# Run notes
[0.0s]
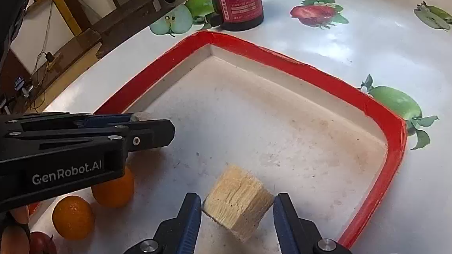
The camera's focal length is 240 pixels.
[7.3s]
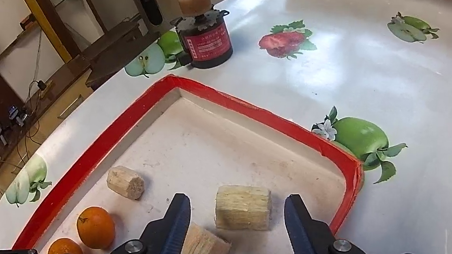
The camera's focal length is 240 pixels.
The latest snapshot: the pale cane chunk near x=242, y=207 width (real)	3.5 centimetres
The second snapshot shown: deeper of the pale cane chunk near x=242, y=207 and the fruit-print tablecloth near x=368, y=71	The fruit-print tablecloth
